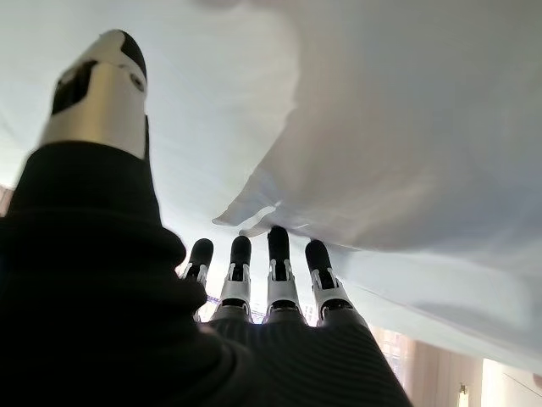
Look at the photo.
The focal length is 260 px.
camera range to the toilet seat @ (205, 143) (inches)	Can't see any toilet seat
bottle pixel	Not found
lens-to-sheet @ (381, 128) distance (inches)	4.2
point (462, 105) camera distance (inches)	3.7
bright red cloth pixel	Not in this picture
